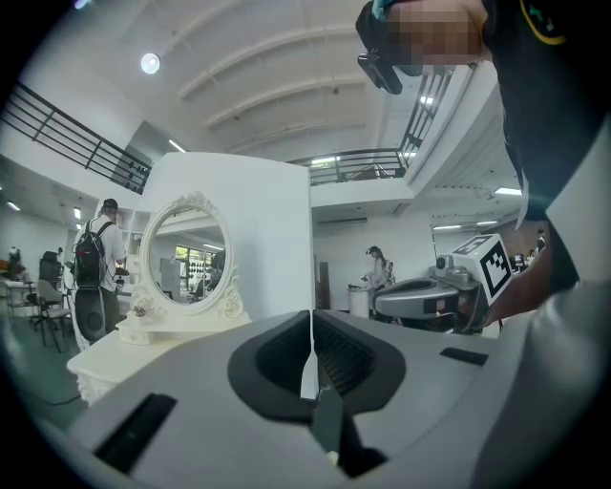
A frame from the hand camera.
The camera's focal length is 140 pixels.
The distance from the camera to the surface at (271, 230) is 1112 millimeters.
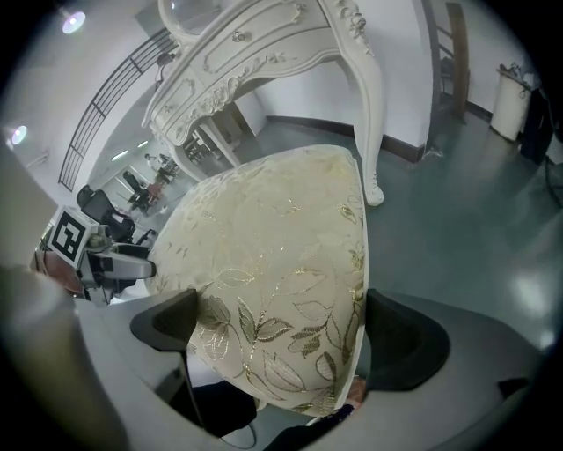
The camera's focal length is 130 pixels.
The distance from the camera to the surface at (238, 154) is 1609 millimeters.
